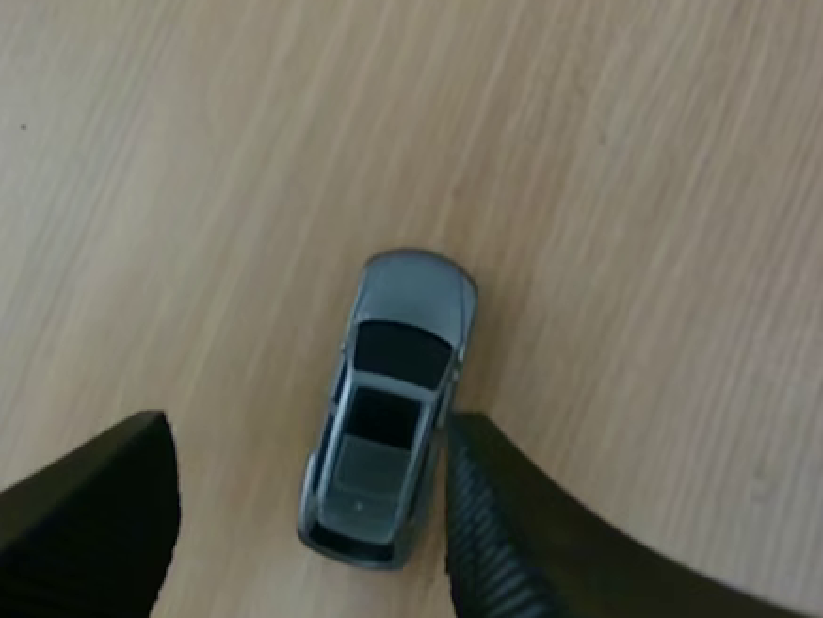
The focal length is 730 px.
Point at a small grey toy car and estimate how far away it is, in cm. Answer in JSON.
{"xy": [388, 406], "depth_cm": 14.7}
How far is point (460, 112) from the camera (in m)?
0.177
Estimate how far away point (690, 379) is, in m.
0.162
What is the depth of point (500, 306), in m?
0.169
